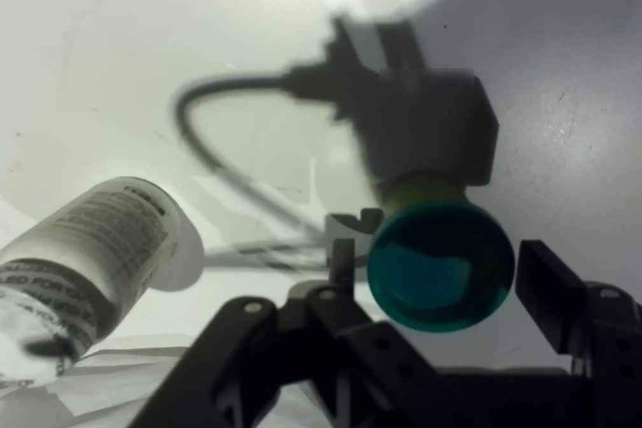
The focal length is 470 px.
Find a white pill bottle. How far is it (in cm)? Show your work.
Position in the image: (90, 250)
Edges: (26, 231), (111, 333)
Apparent span = √((111 - 26)² + (333 - 231)²) = 133 px
Real span ≈ 4.5 cm
Distance = focal length · real span / apparent span = 470 · 4.5 / 133 = 15.9 cm
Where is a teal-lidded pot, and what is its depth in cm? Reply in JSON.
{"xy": [441, 265], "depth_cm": 16.2}
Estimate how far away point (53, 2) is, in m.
0.18
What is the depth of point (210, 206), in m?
0.21
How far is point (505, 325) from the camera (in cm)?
23.3
